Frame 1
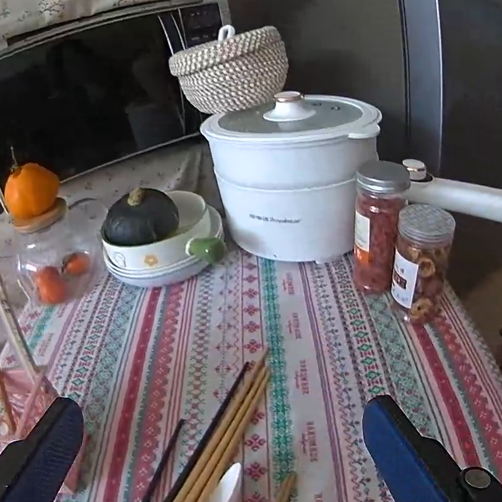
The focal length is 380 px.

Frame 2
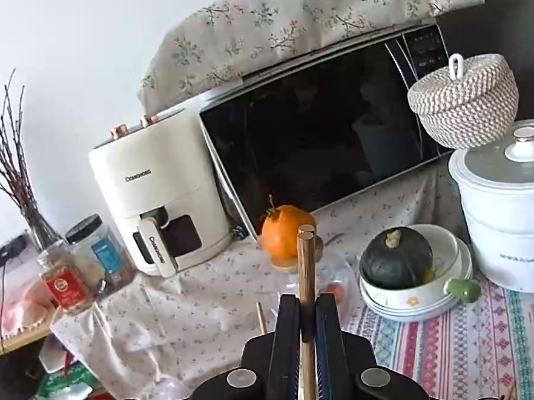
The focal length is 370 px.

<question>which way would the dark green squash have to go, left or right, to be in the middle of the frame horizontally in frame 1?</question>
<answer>Right</answer>
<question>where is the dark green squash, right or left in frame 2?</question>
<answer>Right</answer>
